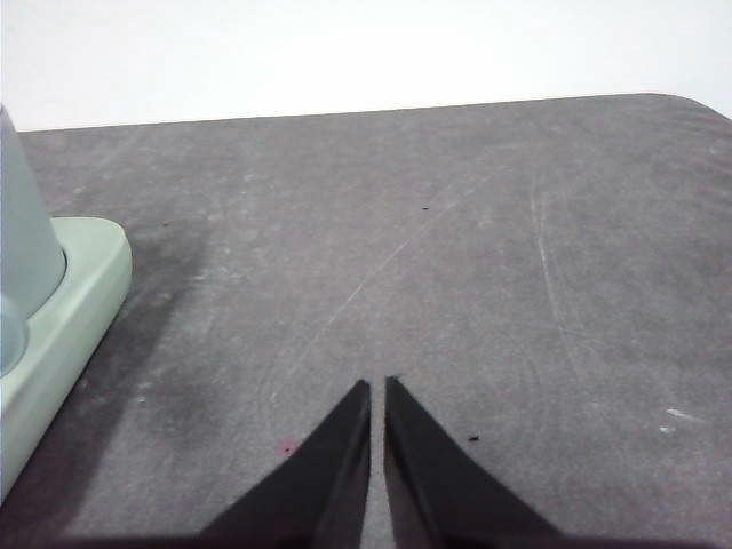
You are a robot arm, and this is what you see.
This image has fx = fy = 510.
dist point (459, 268) to point (10, 132)? Use metres. Format: JSON
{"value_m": 0.273}
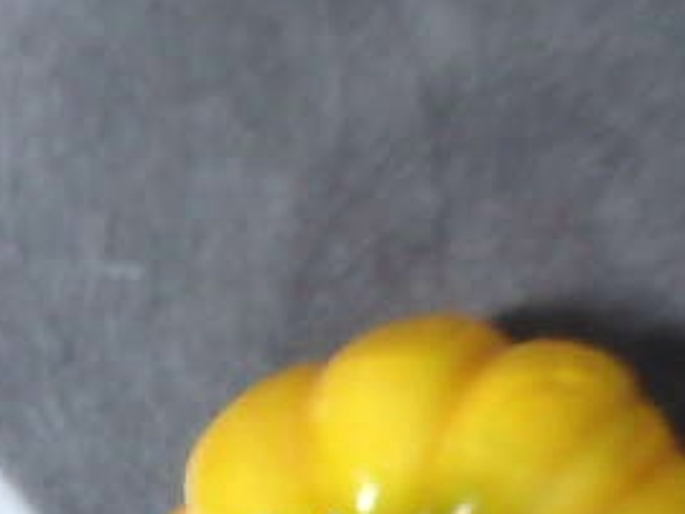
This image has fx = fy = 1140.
dist point (574, 80) to point (523, 227)? Use metres. Format: JSON
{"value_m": 0.025}
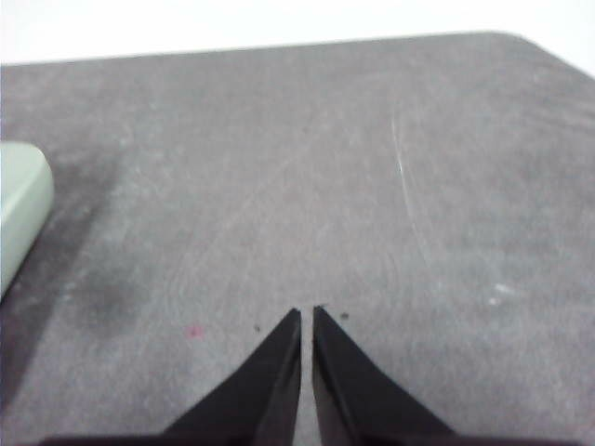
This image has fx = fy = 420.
dist point (312, 36) to point (244, 171)? Use metres. Format: JSON
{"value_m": 0.376}
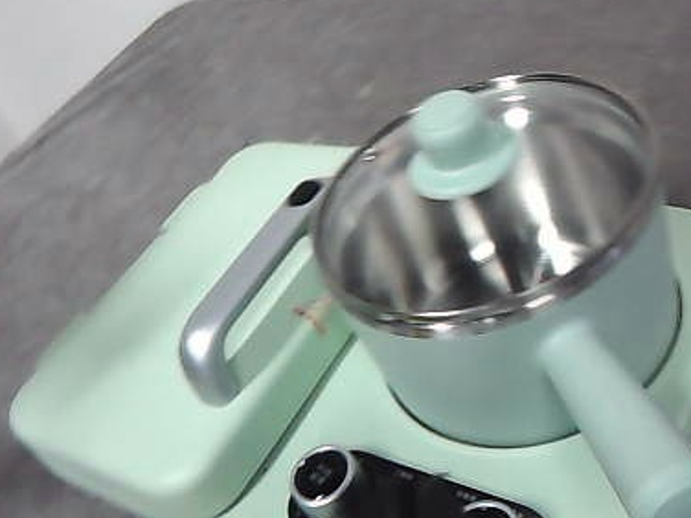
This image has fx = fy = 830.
dist point (607, 294) to point (19, 454)? Use metres. Format: JSON
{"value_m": 0.445}
